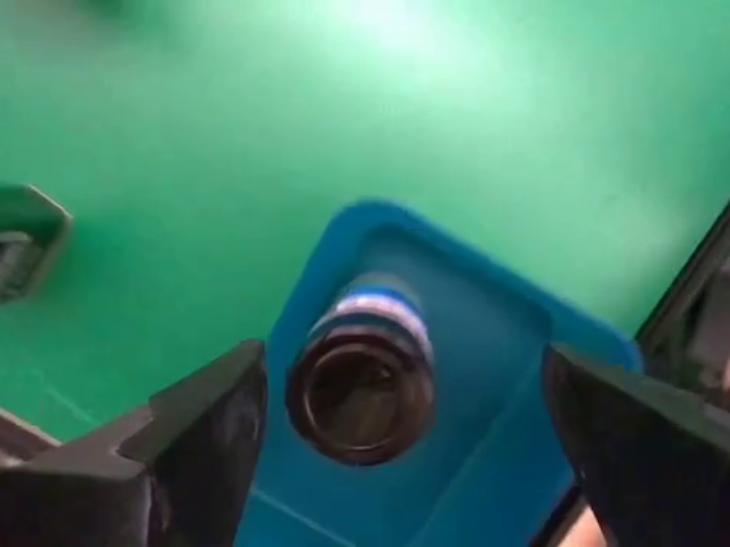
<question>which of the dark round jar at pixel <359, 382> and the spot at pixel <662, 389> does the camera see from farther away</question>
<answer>dark round jar at pixel <359, 382></answer>
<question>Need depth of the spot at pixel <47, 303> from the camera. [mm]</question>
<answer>267</answer>
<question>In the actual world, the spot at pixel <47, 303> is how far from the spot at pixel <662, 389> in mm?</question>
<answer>291</answer>
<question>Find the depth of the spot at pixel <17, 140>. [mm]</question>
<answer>253</answer>
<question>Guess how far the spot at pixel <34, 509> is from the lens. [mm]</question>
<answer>39</answer>
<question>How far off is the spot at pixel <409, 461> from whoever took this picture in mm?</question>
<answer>263</answer>
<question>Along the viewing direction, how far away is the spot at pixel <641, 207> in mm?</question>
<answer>236</answer>
